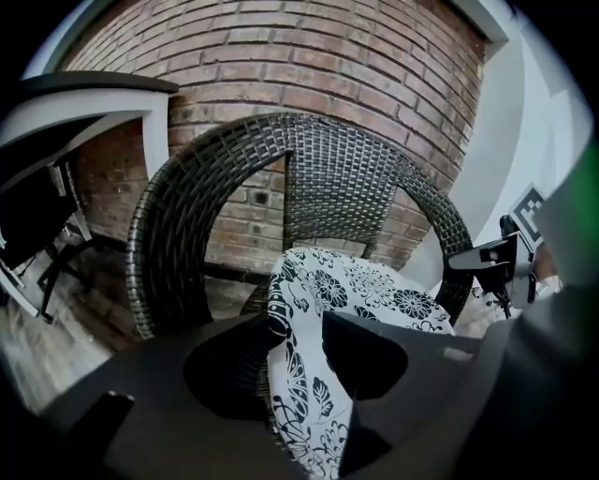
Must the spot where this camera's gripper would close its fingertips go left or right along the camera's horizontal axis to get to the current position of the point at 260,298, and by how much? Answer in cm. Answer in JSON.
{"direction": "left", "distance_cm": 7.4}

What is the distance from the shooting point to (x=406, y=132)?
290mm

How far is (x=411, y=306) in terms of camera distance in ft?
0.789

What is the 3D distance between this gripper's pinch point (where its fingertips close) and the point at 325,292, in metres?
0.090

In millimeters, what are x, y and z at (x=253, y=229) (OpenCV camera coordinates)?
(-161, -41, 480)

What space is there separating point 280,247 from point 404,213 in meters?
0.484

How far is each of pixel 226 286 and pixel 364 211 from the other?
2.143ft

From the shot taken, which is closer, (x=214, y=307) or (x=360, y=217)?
(x=360, y=217)

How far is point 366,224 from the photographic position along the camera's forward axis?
1.079 feet

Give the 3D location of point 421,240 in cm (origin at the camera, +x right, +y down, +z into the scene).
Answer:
(55.1, -0.2, 52.0)

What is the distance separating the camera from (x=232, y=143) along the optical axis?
0.147 m

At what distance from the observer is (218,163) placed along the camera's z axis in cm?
13.8

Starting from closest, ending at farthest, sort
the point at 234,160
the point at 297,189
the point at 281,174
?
the point at 234,160, the point at 297,189, the point at 281,174

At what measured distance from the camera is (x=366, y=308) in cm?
19.4

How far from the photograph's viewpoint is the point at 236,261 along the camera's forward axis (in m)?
0.570

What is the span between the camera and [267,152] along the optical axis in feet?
0.618

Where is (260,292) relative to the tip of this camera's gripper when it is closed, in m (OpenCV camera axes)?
(-0.077, 0.038, 0.129)

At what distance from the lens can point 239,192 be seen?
403 millimetres

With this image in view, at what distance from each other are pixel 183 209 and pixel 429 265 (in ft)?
2.516

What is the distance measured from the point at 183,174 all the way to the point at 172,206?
0.033 metres

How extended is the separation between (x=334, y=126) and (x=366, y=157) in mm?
97

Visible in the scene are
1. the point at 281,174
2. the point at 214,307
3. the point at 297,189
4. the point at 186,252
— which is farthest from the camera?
the point at 214,307

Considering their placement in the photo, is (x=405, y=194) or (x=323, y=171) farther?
(x=405, y=194)

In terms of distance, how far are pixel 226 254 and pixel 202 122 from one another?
0.472 m

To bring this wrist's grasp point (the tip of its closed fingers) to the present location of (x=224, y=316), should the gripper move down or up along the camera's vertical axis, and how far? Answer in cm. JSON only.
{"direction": "down", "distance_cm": 27.4}

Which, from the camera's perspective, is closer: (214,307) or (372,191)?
(372,191)

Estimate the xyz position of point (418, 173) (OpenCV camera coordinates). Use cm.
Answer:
(29.0, -16.3, 26.4)
